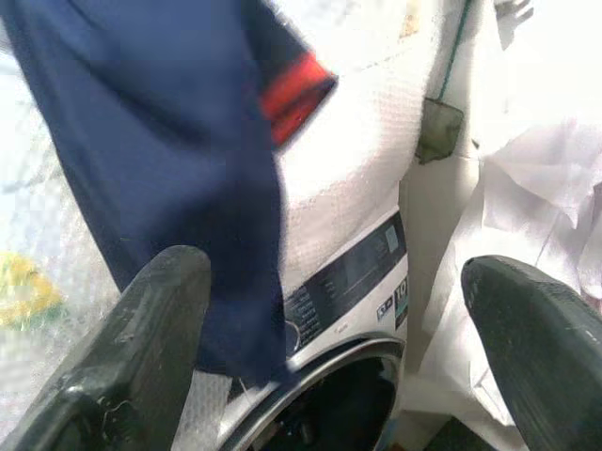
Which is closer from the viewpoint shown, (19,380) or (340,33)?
(19,380)

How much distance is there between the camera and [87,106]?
19.9cm

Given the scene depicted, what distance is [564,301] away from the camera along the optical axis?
0.071 metres

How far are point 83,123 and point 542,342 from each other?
222 mm

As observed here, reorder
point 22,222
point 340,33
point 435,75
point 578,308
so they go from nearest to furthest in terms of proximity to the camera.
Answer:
point 578,308
point 22,222
point 340,33
point 435,75

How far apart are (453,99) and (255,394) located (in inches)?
19.04

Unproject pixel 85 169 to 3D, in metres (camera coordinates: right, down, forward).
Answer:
(-0.126, -0.032, 0.218)

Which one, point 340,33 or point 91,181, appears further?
point 340,33

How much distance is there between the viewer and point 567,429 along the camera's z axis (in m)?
0.065

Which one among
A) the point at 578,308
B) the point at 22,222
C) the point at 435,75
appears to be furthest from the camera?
the point at 435,75

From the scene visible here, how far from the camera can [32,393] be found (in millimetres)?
238

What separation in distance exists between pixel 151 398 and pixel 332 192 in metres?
0.328

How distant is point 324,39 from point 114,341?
1.032 feet

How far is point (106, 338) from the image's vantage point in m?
0.061

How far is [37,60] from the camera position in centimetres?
19.8

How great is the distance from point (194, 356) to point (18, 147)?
18.8 centimetres

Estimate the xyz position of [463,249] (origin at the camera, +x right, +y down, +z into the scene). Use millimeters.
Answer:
(231, 35, 556)

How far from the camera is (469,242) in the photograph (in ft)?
1.748

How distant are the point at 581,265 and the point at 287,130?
372 millimetres

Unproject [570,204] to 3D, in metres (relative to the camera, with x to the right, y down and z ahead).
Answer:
(0.288, -0.023, 0.411)

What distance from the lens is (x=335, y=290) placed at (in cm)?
48.8

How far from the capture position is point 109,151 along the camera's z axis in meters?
0.208

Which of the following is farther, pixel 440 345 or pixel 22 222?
pixel 440 345
